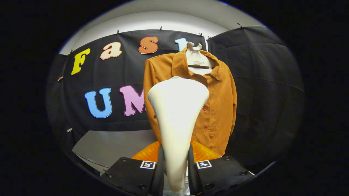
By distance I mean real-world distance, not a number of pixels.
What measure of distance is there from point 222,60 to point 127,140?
4.066 feet

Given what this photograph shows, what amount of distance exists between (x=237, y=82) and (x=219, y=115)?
638 millimetres

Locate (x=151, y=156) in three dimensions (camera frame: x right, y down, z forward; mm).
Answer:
(-30, 78, 88)

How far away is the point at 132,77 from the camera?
76.2 cm

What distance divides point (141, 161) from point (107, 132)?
52.9 centimetres

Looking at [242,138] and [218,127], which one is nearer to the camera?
[218,127]

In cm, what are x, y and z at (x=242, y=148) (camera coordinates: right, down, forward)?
(67.2, 54.8, 58.4)

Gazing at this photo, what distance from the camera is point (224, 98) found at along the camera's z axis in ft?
1.191

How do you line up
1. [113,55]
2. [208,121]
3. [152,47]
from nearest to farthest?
[208,121] < [113,55] < [152,47]

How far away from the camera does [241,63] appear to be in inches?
25.27

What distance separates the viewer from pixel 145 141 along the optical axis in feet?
1.192

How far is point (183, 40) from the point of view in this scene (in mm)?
873

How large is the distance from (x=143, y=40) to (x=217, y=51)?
91.9cm

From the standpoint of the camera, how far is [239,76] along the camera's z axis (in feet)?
2.277

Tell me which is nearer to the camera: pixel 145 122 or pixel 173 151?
pixel 173 151

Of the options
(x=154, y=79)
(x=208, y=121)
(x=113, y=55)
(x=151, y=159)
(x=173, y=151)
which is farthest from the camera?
(x=113, y=55)

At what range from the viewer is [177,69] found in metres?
0.313

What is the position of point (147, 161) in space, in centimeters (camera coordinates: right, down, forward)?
(-3.3, 7.8, 7.6)

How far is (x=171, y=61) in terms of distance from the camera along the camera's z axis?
31.8cm

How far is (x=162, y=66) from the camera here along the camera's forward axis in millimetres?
315

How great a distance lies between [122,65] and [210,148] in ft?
3.375

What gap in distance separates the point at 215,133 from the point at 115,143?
19.40 inches

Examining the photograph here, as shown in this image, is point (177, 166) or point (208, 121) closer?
point (177, 166)
